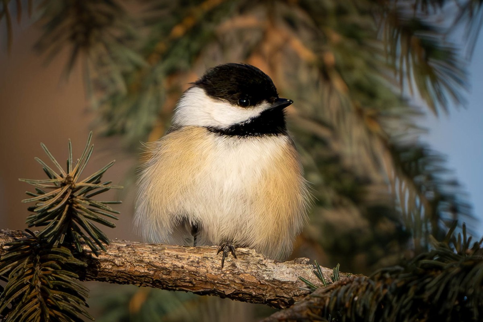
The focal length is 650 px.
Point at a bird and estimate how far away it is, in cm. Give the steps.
Location: (225, 169)
Opposite edges: (221, 264), (244, 65)
Apparent size = √((244 - 221)² + (264 - 65)²) = 200 px
Physical size ≈ 7.2 cm
Depth = focal length × physical size / apparent size = 650 × 7.2 / 200 = 23.4 cm
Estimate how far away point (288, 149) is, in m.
0.237
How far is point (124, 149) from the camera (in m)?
0.244
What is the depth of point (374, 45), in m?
0.241
